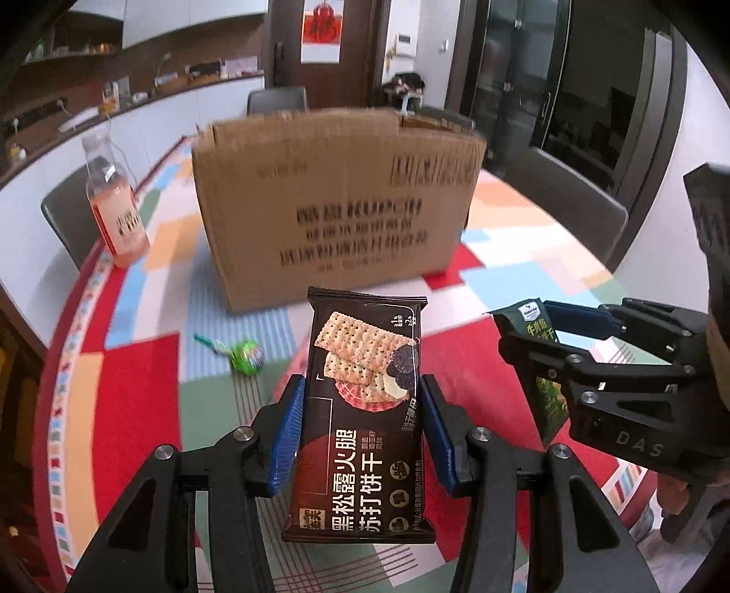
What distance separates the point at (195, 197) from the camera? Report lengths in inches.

It's 16 in away.

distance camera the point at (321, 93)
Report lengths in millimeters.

Roughly 1850 mm from the viewpoint.

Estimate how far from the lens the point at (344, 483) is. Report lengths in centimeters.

Looks like 9 cm.

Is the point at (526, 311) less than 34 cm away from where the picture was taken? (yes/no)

Yes.

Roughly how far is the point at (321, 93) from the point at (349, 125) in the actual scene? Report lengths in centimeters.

It's about 230 cm.

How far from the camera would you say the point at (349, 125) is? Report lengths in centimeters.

Looks like 27 cm.

